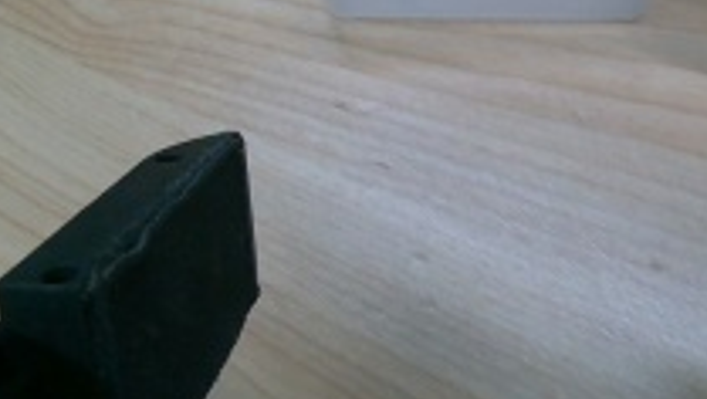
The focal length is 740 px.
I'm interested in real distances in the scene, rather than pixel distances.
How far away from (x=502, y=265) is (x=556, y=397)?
0.025 m

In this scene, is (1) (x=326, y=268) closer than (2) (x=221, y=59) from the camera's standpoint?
Yes

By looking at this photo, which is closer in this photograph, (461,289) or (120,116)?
(461,289)

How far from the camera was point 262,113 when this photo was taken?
154 mm

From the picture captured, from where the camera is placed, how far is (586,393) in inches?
4.64

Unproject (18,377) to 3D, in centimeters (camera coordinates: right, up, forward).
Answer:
(-2.8, -1.5, 6.9)

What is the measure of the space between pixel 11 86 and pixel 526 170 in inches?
4.28

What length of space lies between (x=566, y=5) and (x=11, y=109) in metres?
0.117

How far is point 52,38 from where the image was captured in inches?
6.75

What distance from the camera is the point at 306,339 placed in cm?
13.0

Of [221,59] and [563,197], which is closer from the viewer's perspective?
[563,197]

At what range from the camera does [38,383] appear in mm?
70

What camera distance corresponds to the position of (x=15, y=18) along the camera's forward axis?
0.176m

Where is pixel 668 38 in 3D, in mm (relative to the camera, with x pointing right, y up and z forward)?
(67, 34, 148)

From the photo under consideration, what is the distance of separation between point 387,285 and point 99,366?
0.070m

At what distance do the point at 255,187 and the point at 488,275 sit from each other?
48 millimetres

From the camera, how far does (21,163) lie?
15.6cm

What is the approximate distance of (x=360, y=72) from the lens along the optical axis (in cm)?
15.5

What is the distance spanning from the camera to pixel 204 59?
0.534ft

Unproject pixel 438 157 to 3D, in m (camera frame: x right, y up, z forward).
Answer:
(0.017, 0.008, 0.143)
